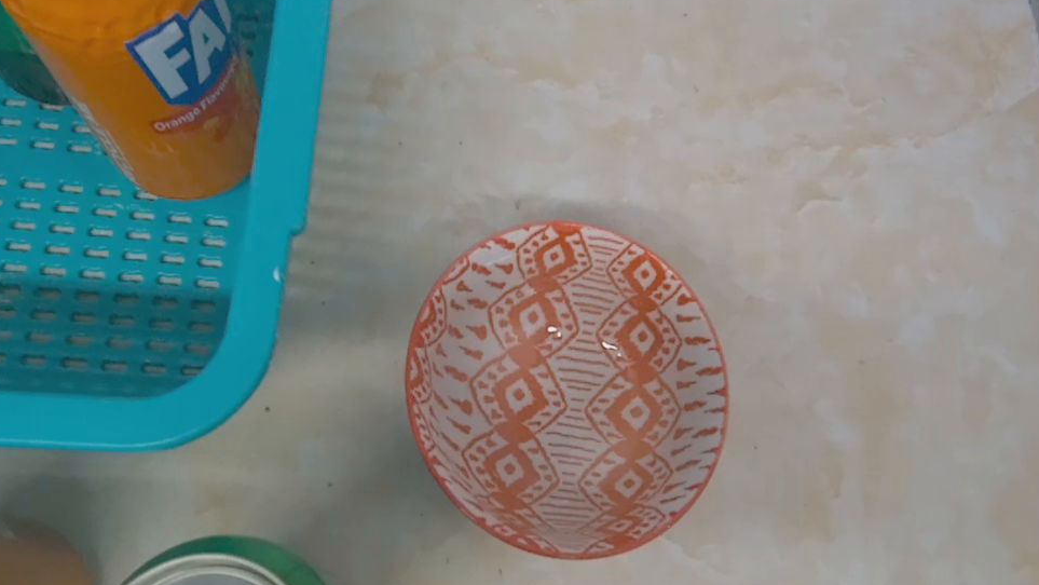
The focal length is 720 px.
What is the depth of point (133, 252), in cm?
30.0
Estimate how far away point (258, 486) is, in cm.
28.6
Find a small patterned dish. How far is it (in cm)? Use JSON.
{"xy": [569, 390], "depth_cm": 30.0}
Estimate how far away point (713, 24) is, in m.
0.373
